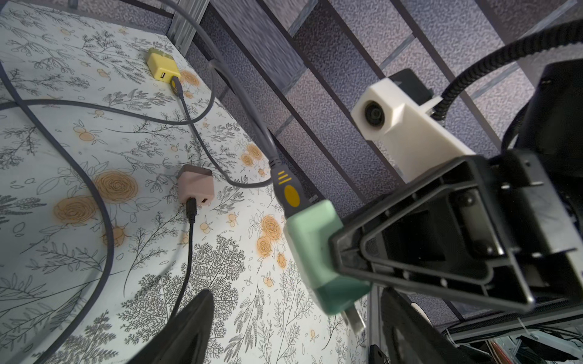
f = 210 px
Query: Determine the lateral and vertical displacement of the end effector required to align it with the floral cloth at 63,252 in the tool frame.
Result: Left by 196 mm, then down by 41 mm.
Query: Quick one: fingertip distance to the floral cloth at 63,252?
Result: 211 mm.
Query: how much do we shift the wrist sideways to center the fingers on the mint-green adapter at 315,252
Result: Right by 10 mm.
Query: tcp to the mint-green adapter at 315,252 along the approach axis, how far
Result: 7 mm.
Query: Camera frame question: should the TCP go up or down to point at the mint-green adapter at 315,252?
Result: Up.
